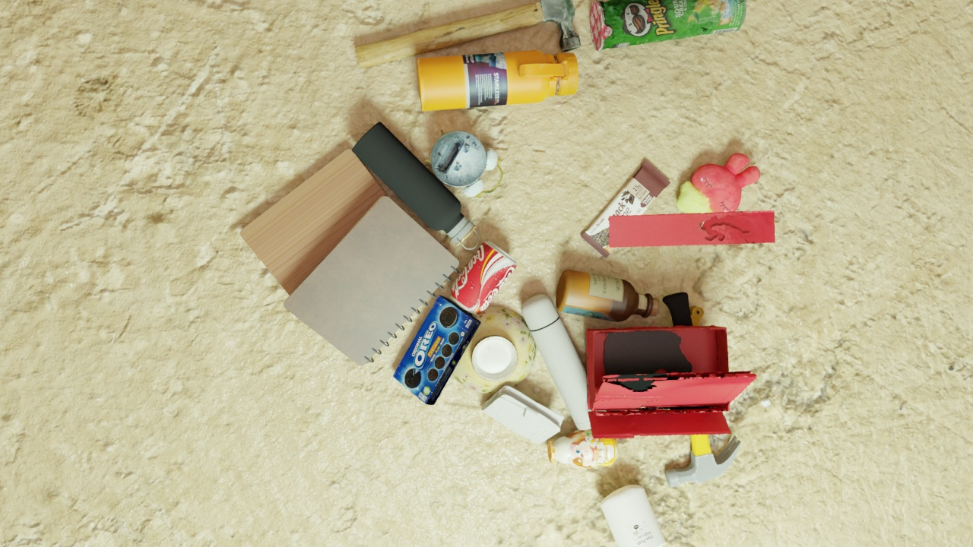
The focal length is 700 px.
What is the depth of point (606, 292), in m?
1.053
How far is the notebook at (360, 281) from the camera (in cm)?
105.6
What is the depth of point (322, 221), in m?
1.050
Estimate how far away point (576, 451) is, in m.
1.085
